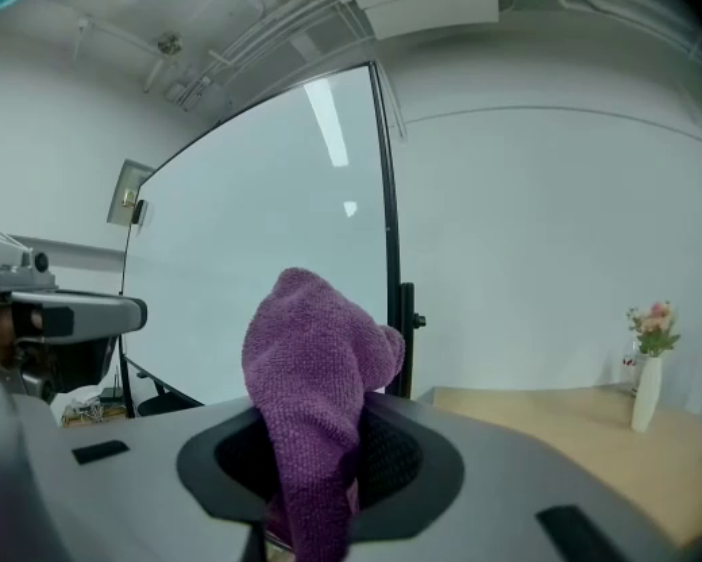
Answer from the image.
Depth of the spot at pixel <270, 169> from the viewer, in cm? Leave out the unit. 42.8
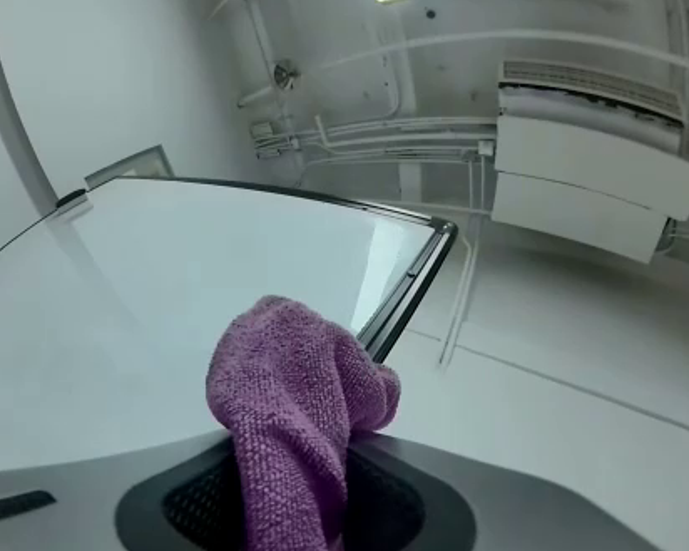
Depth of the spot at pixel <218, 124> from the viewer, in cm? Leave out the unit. 171.6
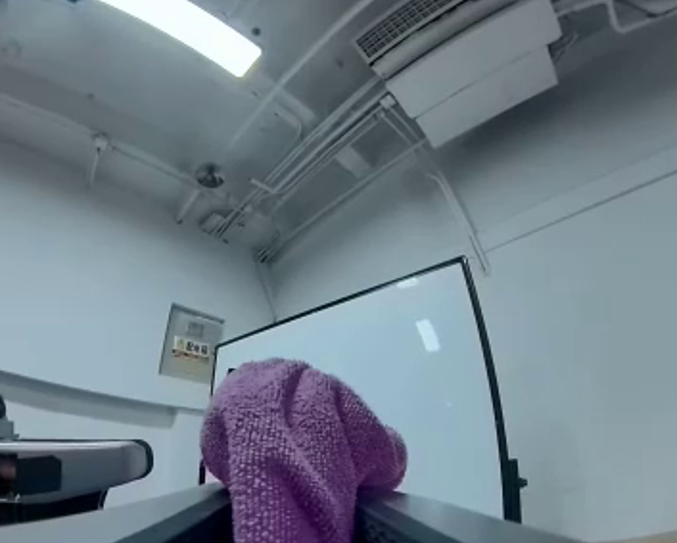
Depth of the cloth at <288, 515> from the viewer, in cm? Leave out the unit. 5.3
